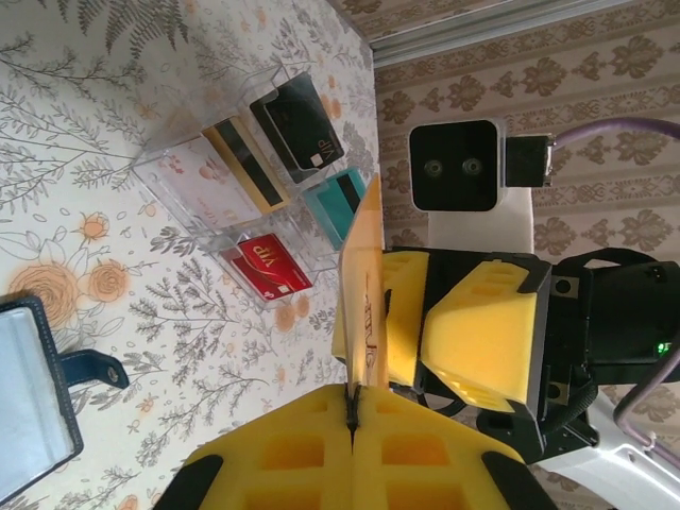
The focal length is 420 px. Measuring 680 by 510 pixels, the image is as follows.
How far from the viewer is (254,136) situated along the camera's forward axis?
1.092 feet

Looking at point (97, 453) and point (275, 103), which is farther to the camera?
point (275, 103)

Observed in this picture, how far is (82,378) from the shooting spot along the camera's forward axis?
258 millimetres

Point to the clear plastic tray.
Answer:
[170, 159]

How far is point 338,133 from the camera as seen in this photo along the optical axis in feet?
2.065

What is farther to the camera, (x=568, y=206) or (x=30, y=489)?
(x=568, y=206)

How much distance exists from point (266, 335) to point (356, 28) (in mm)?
569

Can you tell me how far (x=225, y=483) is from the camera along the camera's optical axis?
56mm

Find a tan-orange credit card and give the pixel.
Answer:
[364,276]

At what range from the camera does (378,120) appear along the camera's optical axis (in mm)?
861

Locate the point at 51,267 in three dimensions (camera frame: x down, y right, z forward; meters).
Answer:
(0.007, -0.179, 0.252)

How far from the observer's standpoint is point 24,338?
0.227m

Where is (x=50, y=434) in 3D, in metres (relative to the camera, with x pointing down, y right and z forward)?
(0.103, -0.170, 0.238)

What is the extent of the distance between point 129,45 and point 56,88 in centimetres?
7.4

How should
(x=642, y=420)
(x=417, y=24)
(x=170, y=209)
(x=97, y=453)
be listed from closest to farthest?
1. (x=97, y=453)
2. (x=170, y=209)
3. (x=642, y=420)
4. (x=417, y=24)

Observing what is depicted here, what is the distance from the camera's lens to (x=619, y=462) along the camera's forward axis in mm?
284

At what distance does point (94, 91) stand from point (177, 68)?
0.089 m

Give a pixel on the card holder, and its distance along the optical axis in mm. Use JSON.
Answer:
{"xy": [27, 393], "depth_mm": 227}

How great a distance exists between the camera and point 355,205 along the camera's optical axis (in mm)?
416
